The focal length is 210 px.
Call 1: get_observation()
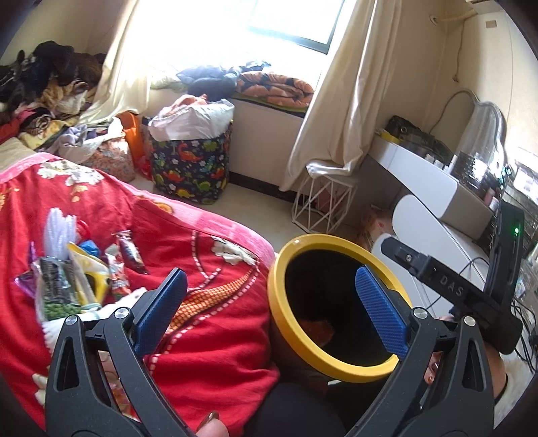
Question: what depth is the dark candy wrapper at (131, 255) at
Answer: 226 millimetres

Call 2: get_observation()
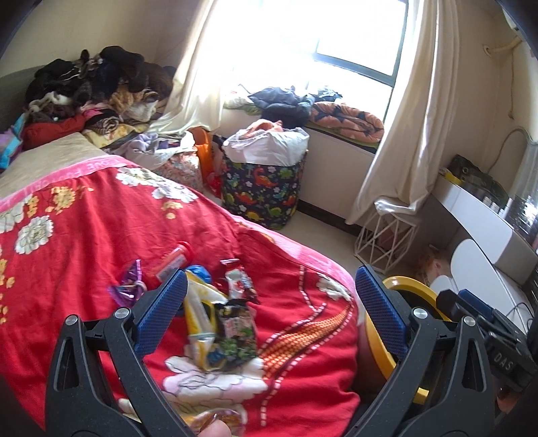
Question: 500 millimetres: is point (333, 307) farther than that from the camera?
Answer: nope

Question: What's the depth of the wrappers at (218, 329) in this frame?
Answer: 186 millimetres

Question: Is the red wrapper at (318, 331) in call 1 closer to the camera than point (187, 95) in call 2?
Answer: yep

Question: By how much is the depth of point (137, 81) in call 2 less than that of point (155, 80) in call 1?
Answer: 173 millimetres

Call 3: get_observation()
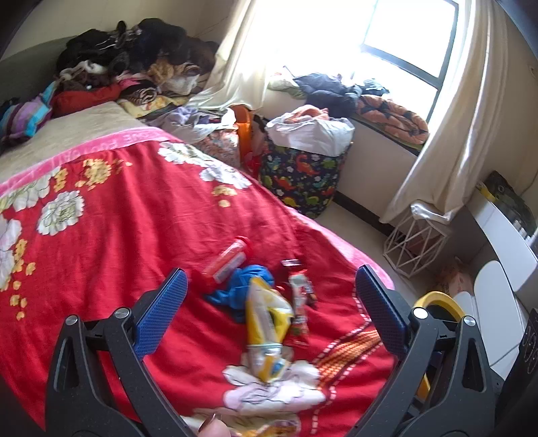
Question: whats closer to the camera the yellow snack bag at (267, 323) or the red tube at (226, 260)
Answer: the yellow snack bag

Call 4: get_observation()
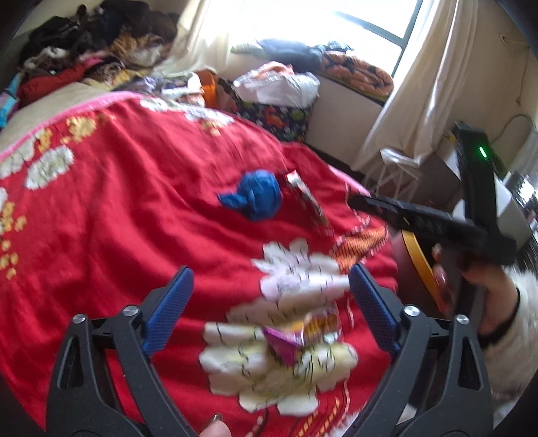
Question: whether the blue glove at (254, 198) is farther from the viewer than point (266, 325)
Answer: yep

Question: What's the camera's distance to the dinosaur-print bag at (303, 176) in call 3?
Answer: 1131 millimetres

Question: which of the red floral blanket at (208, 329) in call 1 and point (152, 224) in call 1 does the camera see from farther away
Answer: point (152, 224) in call 1

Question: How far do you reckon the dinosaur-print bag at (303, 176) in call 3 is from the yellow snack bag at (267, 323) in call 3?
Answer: 1012 millimetres

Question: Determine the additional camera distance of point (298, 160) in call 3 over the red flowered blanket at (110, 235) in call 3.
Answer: 870 millimetres

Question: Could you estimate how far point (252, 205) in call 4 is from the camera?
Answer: 224 millimetres

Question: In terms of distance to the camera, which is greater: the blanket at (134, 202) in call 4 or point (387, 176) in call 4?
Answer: point (387, 176) in call 4

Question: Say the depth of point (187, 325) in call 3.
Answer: 180 millimetres

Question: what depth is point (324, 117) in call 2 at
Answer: 1318 millimetres

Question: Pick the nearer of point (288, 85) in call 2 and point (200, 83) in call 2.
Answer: point (200, 83) in call 2

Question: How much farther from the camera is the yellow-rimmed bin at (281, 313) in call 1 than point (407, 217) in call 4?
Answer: 68 millimetres

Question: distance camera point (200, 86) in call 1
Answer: 1185 millimetres

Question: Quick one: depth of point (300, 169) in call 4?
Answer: 326 millimetres

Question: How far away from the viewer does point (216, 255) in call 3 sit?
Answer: 261 millimetres

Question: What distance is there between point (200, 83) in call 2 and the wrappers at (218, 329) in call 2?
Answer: 1724 millimetres

